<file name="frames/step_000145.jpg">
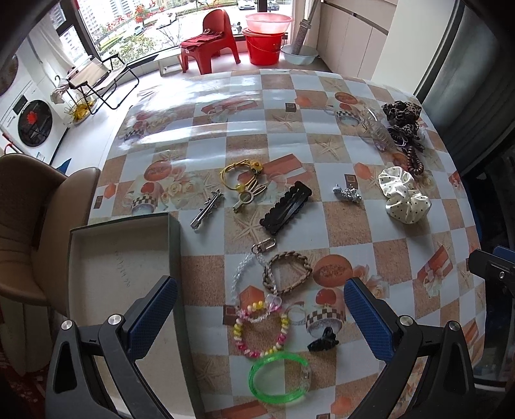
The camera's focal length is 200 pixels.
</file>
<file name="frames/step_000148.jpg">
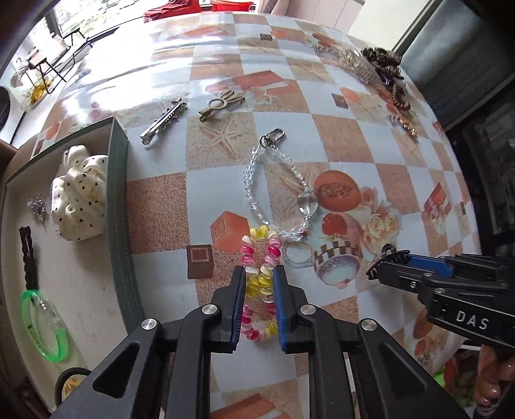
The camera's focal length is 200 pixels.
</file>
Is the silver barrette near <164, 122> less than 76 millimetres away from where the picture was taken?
No.

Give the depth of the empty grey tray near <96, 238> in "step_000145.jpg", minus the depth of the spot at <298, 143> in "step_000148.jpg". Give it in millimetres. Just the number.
60

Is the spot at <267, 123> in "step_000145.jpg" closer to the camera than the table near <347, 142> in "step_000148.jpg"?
No.

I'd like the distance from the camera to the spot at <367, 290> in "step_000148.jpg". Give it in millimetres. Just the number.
158

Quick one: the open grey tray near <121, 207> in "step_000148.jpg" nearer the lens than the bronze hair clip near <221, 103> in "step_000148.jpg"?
Yes.

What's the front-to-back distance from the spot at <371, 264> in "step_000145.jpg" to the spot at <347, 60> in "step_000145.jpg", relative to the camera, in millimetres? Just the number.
640

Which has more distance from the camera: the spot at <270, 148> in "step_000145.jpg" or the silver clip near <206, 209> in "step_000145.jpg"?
spot at <270, 148> in "step_000145.jpg"

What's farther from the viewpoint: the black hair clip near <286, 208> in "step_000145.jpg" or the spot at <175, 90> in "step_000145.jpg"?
spot at <175, 90> in "step_000145.jpg"

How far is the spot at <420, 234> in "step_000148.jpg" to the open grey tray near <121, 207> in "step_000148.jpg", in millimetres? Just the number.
315

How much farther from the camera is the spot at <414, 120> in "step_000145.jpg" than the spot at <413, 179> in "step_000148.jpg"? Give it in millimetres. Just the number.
77

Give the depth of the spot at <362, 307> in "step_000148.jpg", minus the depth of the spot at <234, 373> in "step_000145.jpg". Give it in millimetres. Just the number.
-36

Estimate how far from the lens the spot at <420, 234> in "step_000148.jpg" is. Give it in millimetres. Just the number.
186

